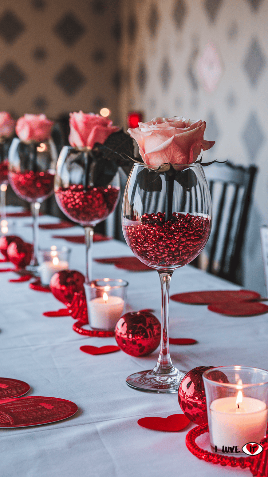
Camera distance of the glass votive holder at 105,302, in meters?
0.932 meters.
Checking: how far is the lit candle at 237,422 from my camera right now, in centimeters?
61.9 centimeters.
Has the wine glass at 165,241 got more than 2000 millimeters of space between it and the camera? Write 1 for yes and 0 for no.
0
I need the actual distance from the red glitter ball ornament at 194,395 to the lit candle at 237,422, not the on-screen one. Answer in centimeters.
6.6 centimeters.
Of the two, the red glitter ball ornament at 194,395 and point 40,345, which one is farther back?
Point 40,345.
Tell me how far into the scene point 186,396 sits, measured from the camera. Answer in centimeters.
68.0 centimeters.
